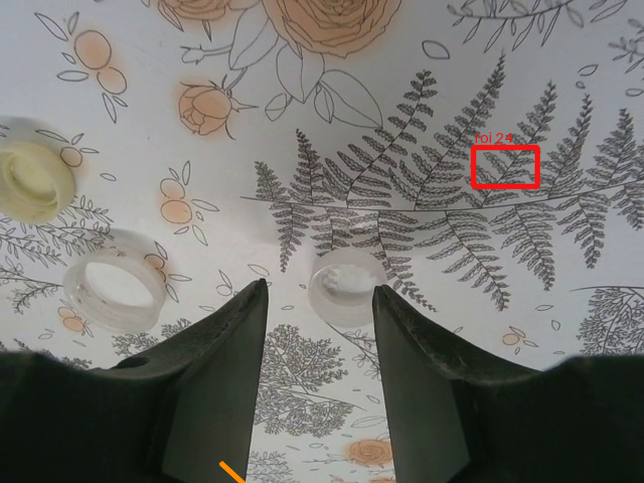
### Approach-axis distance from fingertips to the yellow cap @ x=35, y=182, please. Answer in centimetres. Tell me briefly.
About 3.5 cm, forward only.

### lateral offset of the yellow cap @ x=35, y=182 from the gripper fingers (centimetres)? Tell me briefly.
Should be 11.2 cm to the left.

